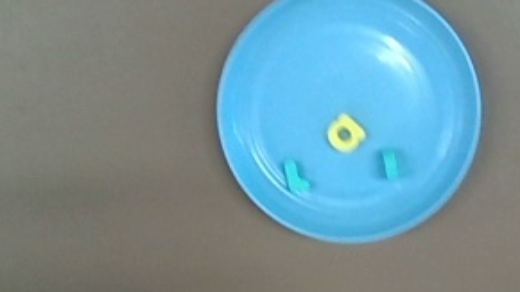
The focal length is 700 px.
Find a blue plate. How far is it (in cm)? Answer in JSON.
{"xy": [348, 85], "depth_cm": 53.5}
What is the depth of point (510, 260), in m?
0.564
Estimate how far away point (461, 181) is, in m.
0.554
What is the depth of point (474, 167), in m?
0.551
